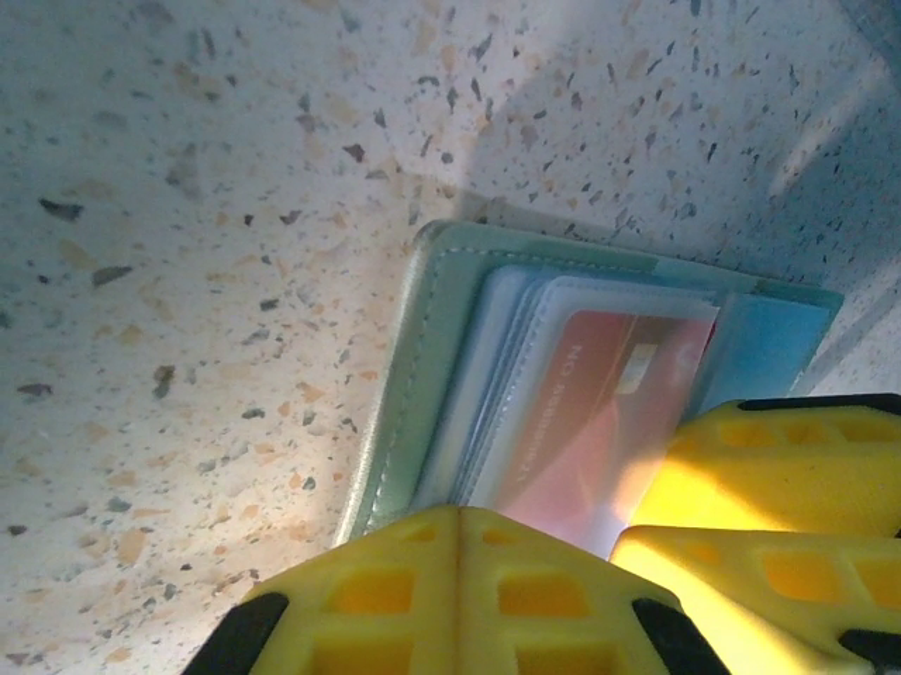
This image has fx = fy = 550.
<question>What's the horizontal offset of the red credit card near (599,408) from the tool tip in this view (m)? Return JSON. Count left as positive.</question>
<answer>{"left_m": -0.026}</answer>
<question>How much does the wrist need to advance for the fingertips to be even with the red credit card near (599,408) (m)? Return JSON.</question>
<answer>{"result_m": 0.018}</answer>
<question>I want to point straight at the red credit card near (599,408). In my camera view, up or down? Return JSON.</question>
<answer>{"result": "up"}</answer>
